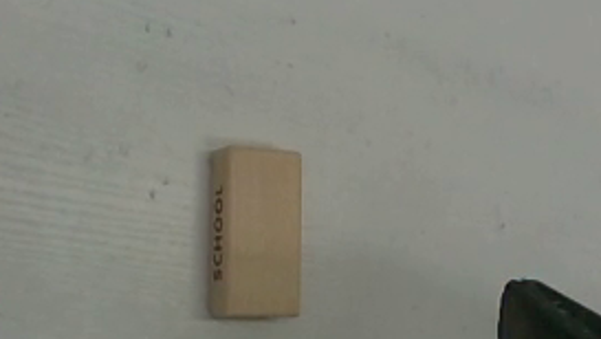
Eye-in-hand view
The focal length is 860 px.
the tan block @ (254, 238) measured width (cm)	3
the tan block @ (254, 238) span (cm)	6
